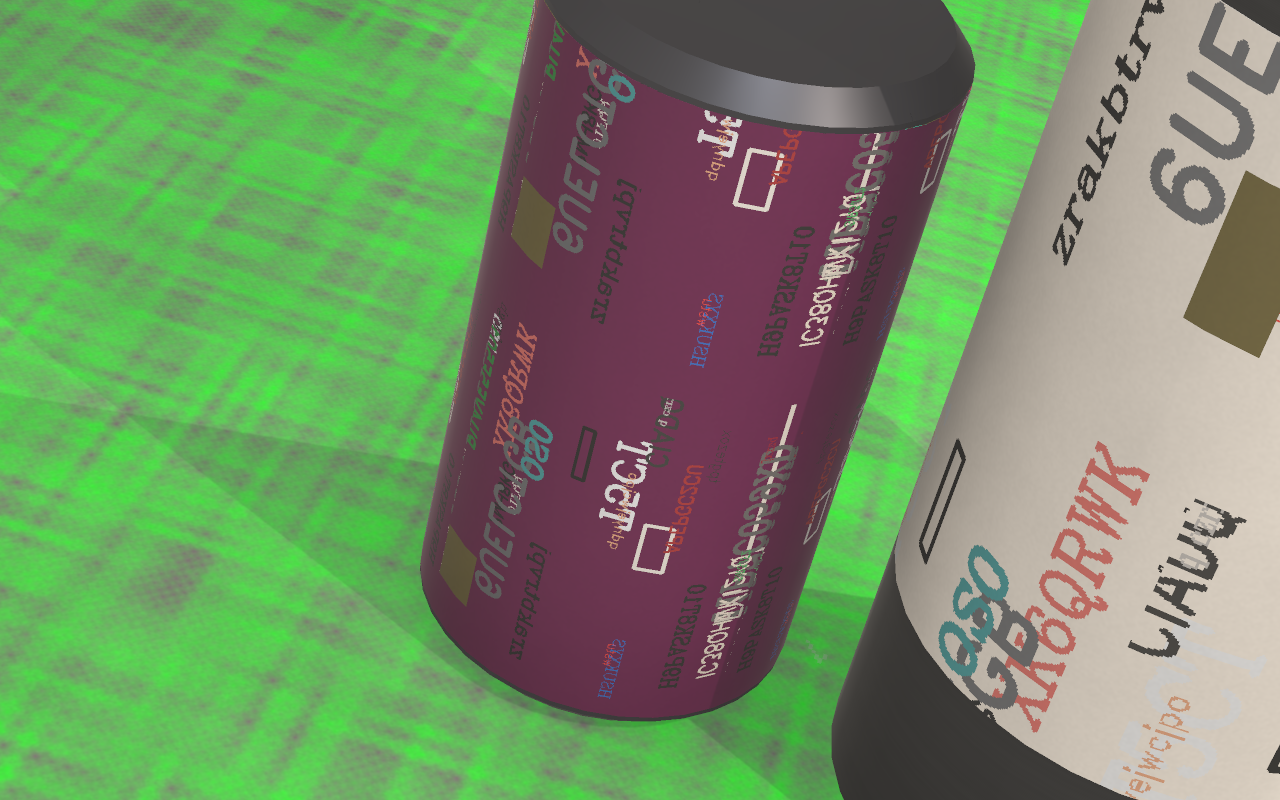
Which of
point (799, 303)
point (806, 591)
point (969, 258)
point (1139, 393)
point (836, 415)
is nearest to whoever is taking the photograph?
point (1139, 393)

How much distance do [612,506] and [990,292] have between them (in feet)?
0.217

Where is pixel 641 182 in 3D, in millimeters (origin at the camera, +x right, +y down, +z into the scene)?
(0, -31, 315)

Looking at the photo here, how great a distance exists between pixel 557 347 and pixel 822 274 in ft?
0.137

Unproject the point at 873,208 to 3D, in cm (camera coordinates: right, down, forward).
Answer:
(3.3, -2.7, 32.0)

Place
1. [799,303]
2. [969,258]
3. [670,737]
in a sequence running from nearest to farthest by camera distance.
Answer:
1. [799,303]
2. [670,737]
3. [969,258]

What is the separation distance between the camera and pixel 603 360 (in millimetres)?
332

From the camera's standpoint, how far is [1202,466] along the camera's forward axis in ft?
0.975

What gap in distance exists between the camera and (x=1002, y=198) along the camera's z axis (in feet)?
1.826

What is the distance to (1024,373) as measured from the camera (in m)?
0.317

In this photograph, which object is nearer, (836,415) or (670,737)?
(836,415)

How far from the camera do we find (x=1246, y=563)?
11.88 inches

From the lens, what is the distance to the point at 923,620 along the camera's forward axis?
345 mm

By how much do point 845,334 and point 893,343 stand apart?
0.158 meters

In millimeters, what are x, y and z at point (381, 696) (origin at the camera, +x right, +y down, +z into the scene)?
(-43, 49, 369)

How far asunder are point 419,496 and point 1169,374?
0.535ft

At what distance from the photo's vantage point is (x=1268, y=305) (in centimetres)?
28.3

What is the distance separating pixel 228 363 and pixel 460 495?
8.7 cm

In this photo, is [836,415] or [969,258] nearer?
[836,415]

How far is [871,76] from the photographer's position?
31.3 centimetres

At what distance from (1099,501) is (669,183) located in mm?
74

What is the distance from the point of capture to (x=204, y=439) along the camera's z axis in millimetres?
413
